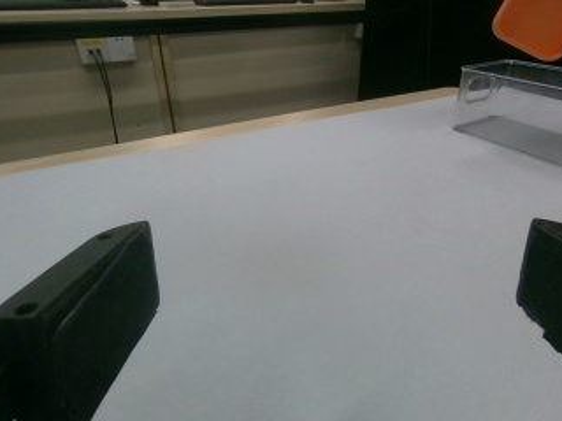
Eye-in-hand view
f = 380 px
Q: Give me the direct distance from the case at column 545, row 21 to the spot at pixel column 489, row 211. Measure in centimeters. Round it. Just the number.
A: 19
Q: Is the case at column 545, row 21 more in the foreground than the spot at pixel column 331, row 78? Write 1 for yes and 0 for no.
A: 1
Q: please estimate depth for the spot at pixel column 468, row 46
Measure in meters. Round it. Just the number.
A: 1.30
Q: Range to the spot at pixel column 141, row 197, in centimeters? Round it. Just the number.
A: 33
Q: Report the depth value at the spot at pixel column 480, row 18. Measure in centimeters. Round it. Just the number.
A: 123
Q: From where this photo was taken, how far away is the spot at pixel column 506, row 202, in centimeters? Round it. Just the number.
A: 31
